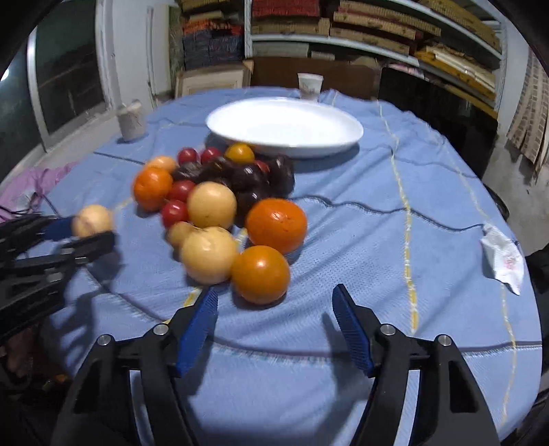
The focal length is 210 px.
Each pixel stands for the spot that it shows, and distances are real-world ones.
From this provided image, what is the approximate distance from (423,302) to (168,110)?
2.261 ft

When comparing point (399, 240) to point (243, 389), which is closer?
point (243, 389)

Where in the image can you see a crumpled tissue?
(502, 257)

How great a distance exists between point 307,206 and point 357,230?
0.054 metres

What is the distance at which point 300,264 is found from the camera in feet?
0.523

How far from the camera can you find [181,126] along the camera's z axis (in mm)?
384

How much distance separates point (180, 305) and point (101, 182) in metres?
0.281

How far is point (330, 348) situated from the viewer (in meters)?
0.107

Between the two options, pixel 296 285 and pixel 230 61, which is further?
pixel 230 61

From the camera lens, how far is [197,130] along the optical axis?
36.3 cm

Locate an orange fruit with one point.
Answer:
(260, 274)

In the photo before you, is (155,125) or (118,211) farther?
(155,125)

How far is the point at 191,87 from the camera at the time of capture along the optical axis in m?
1.252

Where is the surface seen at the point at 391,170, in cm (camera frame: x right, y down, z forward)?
(17.3, -9.5, 27.1)

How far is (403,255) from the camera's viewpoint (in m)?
0.165

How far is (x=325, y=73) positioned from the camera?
3.494 ft

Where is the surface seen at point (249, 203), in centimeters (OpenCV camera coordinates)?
(-2.2, -2.6, 17.8)

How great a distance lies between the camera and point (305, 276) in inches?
5.98

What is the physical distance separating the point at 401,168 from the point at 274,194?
215 mm
